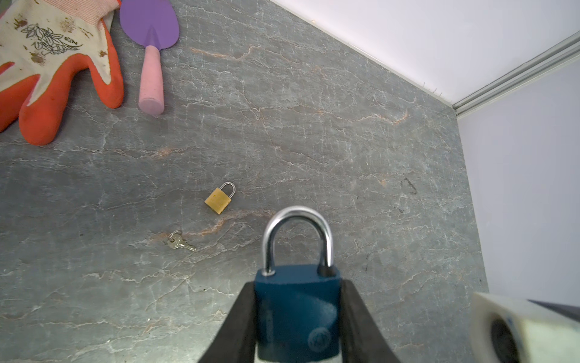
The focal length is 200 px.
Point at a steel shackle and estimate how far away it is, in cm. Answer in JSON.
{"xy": [297, 212], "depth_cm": 8.9}
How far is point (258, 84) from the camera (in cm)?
35.5
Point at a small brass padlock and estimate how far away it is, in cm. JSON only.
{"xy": [218, 199], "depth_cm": 26.7}
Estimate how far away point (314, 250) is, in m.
0.313
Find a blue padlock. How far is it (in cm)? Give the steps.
Pixel: (297, 290)
Edges: (254, 284), (339, 284)
Apparent size = 339 − 254 = 85 px
Actual size ≈ 3.5 cm
Depth = focal length × actual size ÷ apparent size = 200 × 3.5 ÷ 85 = 8.2 cm
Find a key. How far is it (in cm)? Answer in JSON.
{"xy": [176, 241], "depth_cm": 24.4}
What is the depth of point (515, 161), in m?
0.499
